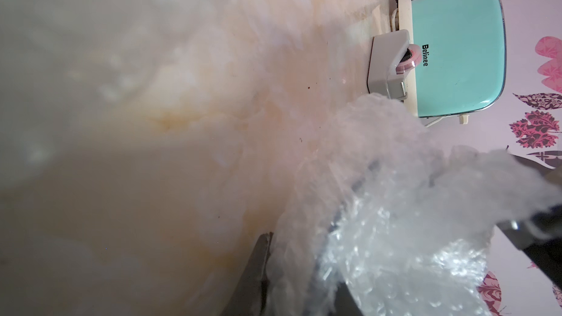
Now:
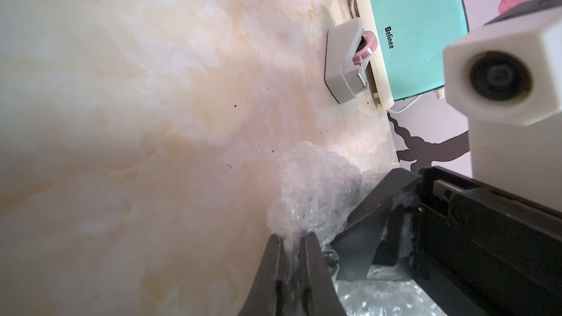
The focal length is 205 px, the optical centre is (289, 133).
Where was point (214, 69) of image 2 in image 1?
[299, 51]
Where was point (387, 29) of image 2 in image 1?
[424, 46]
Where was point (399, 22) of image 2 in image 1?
[438, 42]
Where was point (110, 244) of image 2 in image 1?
[227, 177]
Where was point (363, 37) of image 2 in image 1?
[408, 49]
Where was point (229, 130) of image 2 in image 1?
[303, 107]
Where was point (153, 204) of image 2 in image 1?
[253, 154]
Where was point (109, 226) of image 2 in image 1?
[228, 162]
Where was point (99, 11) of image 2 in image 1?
out of view
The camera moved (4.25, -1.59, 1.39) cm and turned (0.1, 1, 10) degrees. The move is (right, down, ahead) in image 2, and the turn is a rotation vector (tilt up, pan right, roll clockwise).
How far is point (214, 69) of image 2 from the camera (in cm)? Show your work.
Match in image 1: (299, 51)
Lens distortion: small
Without the rotation = (299, 51) rotated by (-0.1, -1, -10) degrees = (281, 51)
Parallax in x = 281 - 214 = 67 px
Pixels from centre = 281 - 289 = -8 px
Depth = (focal length * move right - pixels from centre * move ahead) / parallax = (205 * 4.25 - (-8) * 1.39) / 67 = (871.25 - (-11.12)) / 67 = 882.37 / 67 = 13.2 cm
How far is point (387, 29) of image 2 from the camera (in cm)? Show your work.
Match in image 1: (424, 46)
Lens distortion: small, but non-square pixels can throw off triangulation
Depth ≈ 44.0 cm
